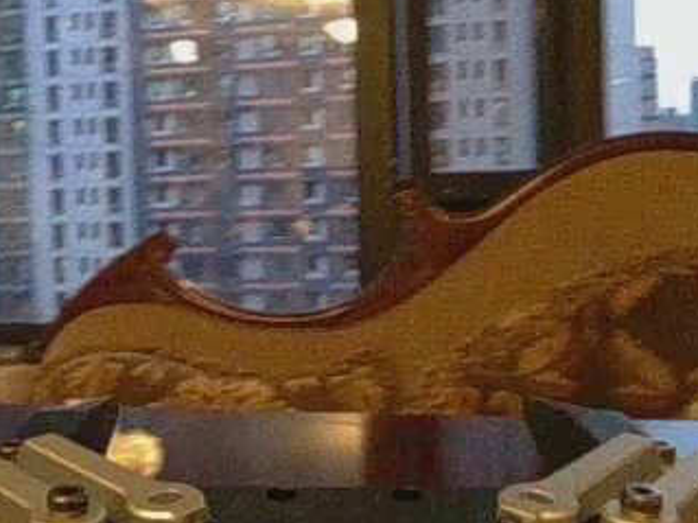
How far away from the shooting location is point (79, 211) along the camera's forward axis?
2359 mm

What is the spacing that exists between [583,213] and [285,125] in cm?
95.8

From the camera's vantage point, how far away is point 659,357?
4.491 ft

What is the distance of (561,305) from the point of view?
1431 mm

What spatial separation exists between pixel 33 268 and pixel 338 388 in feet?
4.010

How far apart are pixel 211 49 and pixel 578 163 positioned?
1.116 metres

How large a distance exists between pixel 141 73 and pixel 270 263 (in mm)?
636

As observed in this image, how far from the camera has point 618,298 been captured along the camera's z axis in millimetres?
1399

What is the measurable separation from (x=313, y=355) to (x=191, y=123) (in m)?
0.952

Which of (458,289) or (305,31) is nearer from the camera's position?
(458,289)

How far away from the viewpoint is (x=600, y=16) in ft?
7.019

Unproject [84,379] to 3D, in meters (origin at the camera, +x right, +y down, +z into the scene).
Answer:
(-0.472, 0.210, 1.503)

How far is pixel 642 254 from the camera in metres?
1.536

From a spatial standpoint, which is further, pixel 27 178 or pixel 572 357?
pixel 27 178

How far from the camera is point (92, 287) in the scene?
1741 mm

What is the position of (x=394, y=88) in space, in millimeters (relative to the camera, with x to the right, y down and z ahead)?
(117, -454, 2232)

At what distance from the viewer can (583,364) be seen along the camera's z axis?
139.7cm

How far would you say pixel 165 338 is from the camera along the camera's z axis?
5.486 ft

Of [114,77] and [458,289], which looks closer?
[458,289]

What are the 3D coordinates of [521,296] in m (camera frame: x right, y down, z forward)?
(0.310, 0.061, 1.583)

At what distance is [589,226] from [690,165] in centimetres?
20.5
